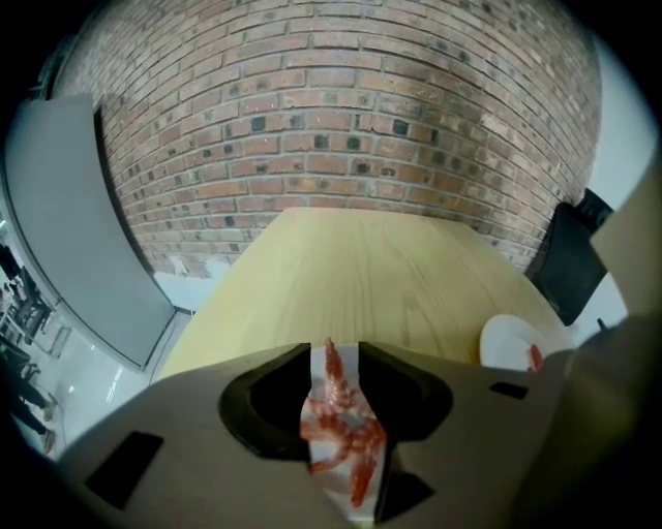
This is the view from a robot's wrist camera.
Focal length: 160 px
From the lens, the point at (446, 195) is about 41.2 centimeters away.
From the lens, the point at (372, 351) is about 8.4 centimeters away.
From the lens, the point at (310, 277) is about 21.0 centimeters away.
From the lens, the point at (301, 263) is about 23.4 centimeters away.
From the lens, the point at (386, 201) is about 44.6 centimeters away.
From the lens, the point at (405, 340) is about 14.0 centimeters away.
